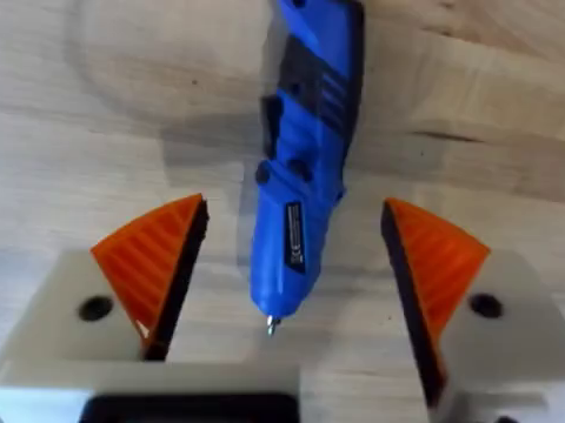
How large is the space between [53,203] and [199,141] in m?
0.101

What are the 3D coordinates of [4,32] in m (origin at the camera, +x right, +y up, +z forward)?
(-0.145, 0.093, 0.222)

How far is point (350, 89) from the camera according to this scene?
22.6 centimetres

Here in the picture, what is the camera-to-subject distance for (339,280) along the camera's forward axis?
13.05 inches

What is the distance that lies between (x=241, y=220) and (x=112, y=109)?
106mm

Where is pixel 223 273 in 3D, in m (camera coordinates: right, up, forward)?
(-0.043, -0.045, 0.315)

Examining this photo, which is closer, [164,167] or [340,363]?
[164,167]

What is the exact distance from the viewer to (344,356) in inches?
14.78

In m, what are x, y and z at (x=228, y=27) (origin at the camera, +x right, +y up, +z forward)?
(-0.029, 0.101, 0.235)

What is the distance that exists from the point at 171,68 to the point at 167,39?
1.6 cm

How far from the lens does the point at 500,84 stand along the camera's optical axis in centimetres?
27.0

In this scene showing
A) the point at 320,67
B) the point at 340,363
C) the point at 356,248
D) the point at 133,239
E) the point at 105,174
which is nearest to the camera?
the point at 133,239

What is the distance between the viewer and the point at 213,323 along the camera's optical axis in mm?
338

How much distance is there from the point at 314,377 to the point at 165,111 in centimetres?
26.4

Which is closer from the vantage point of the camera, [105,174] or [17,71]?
[17,71]

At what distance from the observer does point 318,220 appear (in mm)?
256

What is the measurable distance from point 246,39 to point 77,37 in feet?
0.295

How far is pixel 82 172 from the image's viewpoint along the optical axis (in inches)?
10.39

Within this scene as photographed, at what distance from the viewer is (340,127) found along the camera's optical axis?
0.767 ft

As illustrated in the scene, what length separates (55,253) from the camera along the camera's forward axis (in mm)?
290

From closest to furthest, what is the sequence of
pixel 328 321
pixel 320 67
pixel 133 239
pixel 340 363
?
pixel 133 239, pixel 320 67, pixel 328 321, pixel 340 363

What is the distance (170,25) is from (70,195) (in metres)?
0.123

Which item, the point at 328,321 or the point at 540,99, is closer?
the point at 540,99
